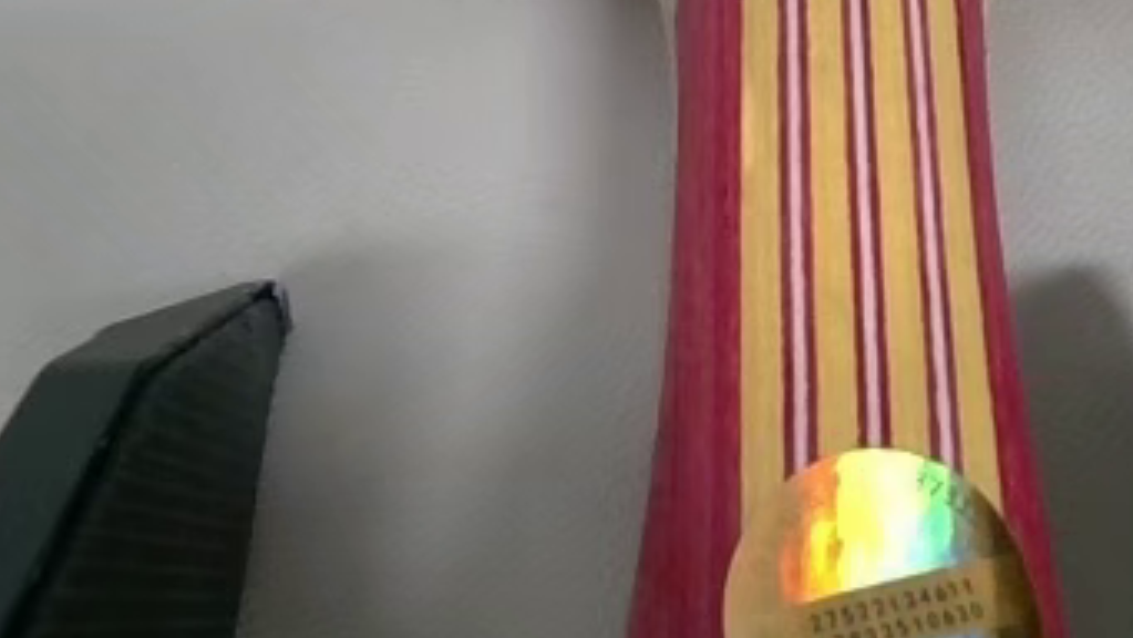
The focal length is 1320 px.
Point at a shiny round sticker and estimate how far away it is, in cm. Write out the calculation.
Location: (882, 633)
Endpoints: (725, 628), (1038, 628)
Size in the image = 1038 - 725 = 313 px
True size: about 1.9 cm
Distance = focal length * true size / size in the image = 1320 * 1.9 / 313 = 8.0 cm
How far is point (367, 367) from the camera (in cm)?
10.6
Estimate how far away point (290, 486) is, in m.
0.101
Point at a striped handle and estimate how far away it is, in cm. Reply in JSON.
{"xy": [838, 264], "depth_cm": 8.9}
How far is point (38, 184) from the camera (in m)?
0.111
